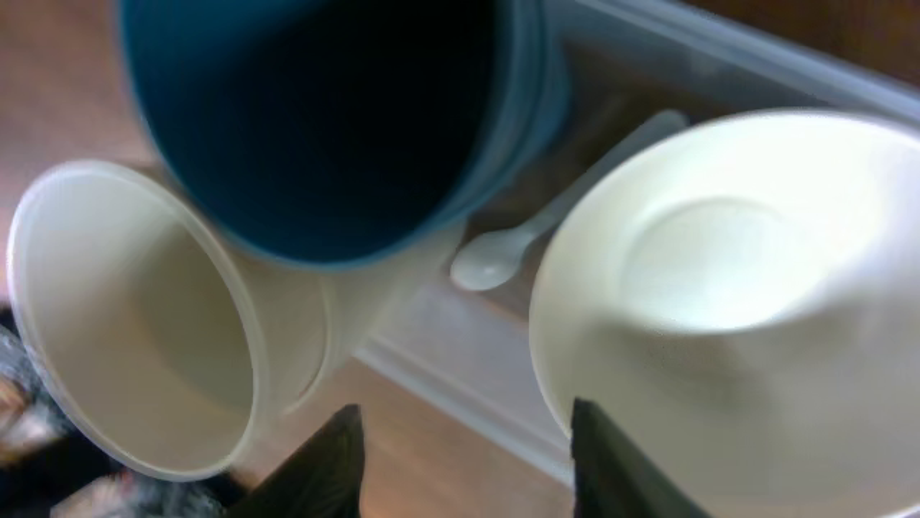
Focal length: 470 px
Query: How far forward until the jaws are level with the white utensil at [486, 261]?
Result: About 20.2 cm.
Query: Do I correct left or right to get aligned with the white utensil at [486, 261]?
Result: Right, I think.
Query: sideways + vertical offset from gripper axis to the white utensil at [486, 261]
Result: Shift 1.8 cm to the right and 5.6 cm down.
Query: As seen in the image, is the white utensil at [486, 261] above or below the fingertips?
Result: The white utensil at [486, 261] appears above the fingertips in the image.
